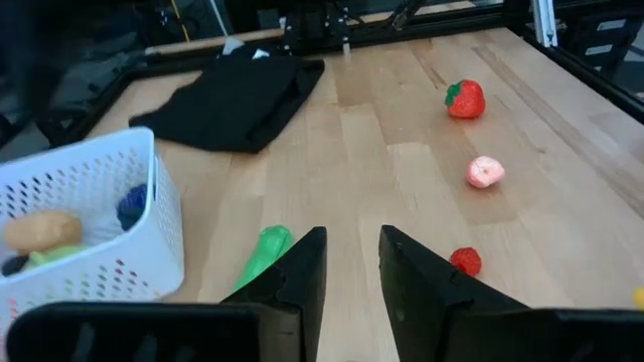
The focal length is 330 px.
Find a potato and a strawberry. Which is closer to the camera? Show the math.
Potato: at (43, 230), depth ≈ 29.7 cm
Strawberry: at (464, 100), depth ≈ 38.1 cm
Compare the depths: 29.7 < 38.1
Answer: potato
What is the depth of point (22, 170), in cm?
29.5
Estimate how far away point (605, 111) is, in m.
0.381
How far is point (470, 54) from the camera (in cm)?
52.8
